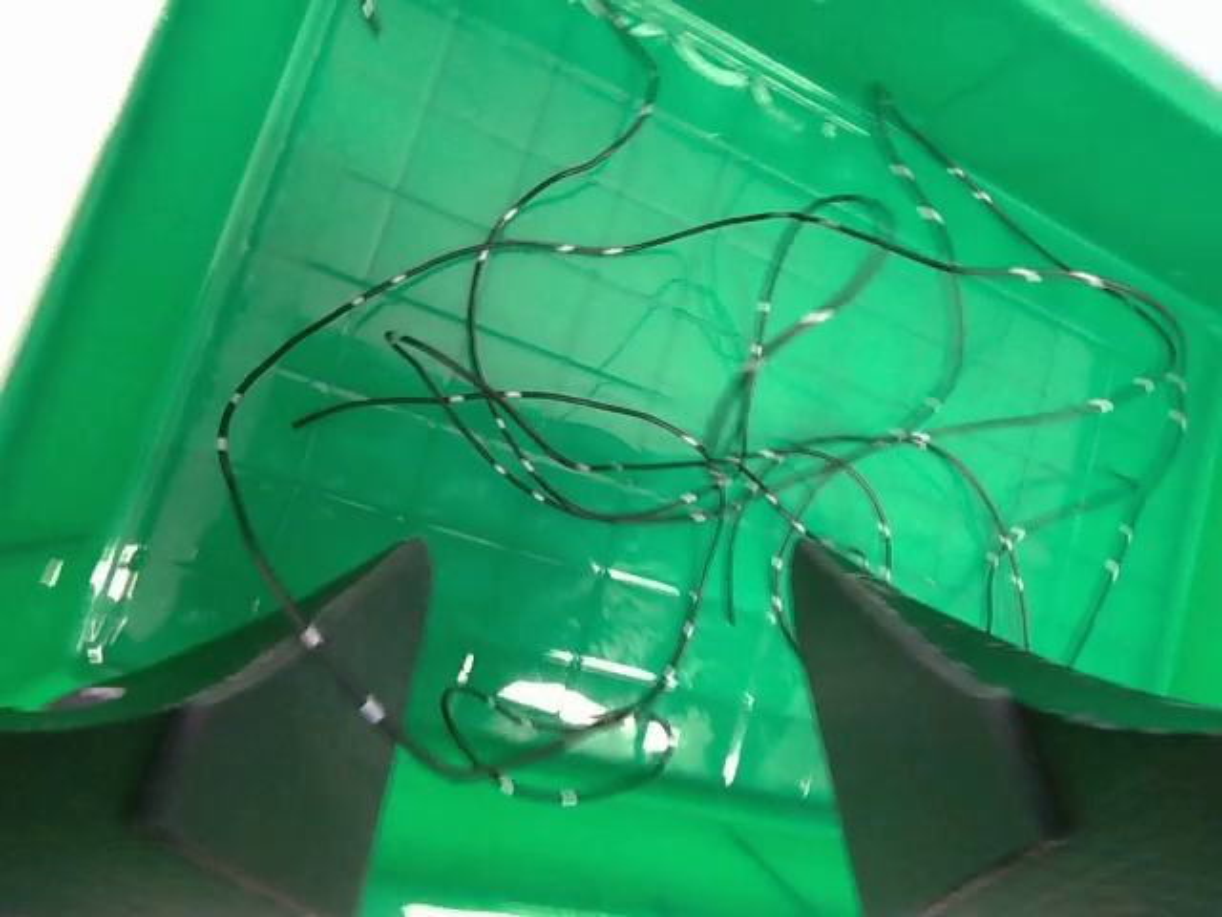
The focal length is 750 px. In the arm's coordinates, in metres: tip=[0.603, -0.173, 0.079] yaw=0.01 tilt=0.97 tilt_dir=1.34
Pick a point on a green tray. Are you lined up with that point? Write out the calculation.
Green tray: pixel (294, 157)
Going straight down, the gripper lands at: (523, 549)
Error right in the picture ≈ -0.058 m
Error up in the picture ≈ 0.098 m
Picture right, in the arm's axes = (cos(yaw), sin(yaw)) = (cos(0.01), sin(0.01)) = (1.000, 0.010)
Picture up, in the arm's axes = (-sin(yaw), cos(yaw)) = (-0.010, 1.000)
Move = error right × picture right + error up × picture up = -0.058 × (1.000, 0.010) + 0.098 × (-0.010, 1.000) = (-0.059, 0.097) m
New position = tip + move = (0.603, -0.173) + (-0.059, 0.097) = (0.544, -0.076) m
Distance to move = √((-0.059)² + 0.097²) = 0.114 m
Lined up (within 0.02 m)? 0.114 ≥ 0.02, so no
